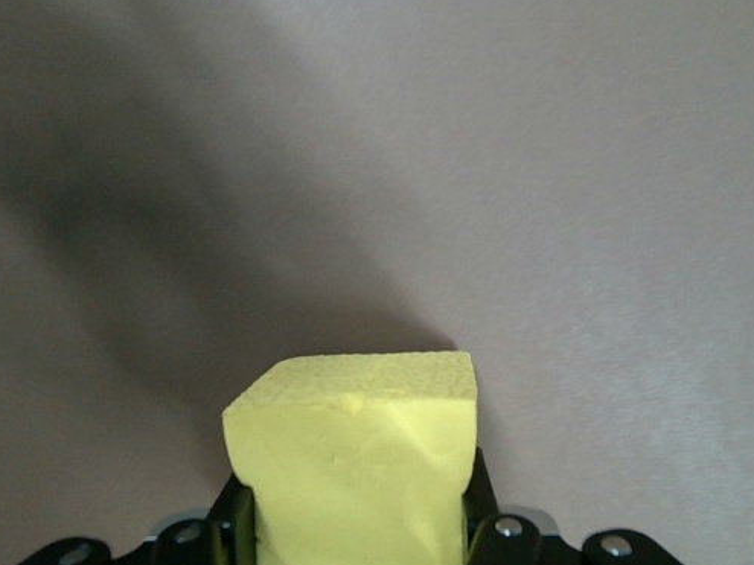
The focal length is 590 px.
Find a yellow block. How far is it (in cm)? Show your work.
Location: (349, 445)
Endpoints: (253, 488), (465, 488)
Size in pixels = 465 − 253 = 212 px
Real size ≈ 4.9 cm
Distance = focal length × real size ÷ size in pixels = 590 × 4.9 ÷ 212 = 13.6 cm
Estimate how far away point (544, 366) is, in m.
0.193
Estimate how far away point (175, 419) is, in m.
0.198
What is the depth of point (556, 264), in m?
0.193
